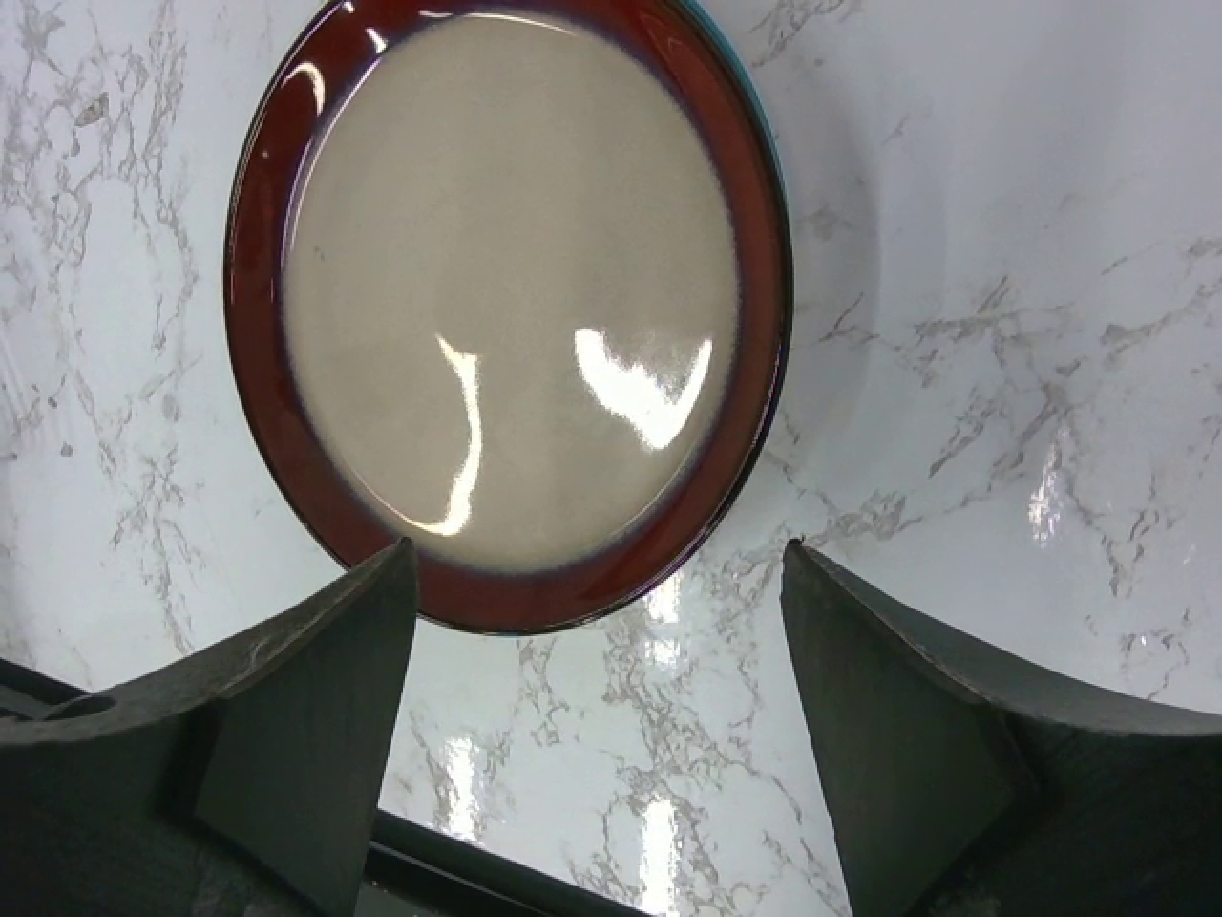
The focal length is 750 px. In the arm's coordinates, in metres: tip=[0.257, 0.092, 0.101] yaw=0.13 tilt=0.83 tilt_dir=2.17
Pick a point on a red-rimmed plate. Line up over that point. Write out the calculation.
Red-rimmed plate: at (358, 218)
Where the gripper would land: (693, 510)
Error right in the picture ≈ -0.123 m
Error up in the picture ≈ 0.087 m
Picture right, in the arm's axes = (cos(yaw), sin(yaw)) = (cos(0.13), sin(0.13)) = (0.992, 0.130)
Picture up, in the arm's axes = (-sin(yaw), cos(yaw)) = (-0.130, 0.992)
Move = error right × picture right + error up × picture up = -0.123 × (0.992, 0.130) + 0.087 × (-0.130, 0.992) = (-0.133, 0.070) m
Goal = tip + move = (0.257, 0.092) + (-0.133, 0.070) = (0.124, 0.162) m
Distance to move = √((-0.133)² + 0.070²) = 0.150 m
Lined up before moving (within 0.02 m)? 0.150 ≥ 0.02, so no
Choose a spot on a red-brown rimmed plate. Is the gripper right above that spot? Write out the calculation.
Red-brown rimmed plate: at (669, 37)
Where the gripper would land: (693, 510)
Error right in the picture ≈ -0.007 m
Error up in the picture ≈ 0.119 m
Picture right, in the arm's axes = (cos(yaw), sin(yaw)) = (cos(0.13), sin(0.13)) = (0.992, 0.130)
Picture up, in the arm's axes = (-sin(yaw), cos(yaw)) = (-0.130, 0.992)
Move = error right × picture right + error up × picture up = -0.007 × (0.992, 0.130) + 0.119 × (-0.130, 0.992) = (-0.022, 0.117) m
Goal = tip + move = (0.257, 0.092) + (-0.022, 0.117) = (0.235, 0.209) m
Distance to move = √((-0.022)² + 0.117²) = 0.119 m
Lined up (within 0.02 m)? 0.119 ≥ 0.02, so no
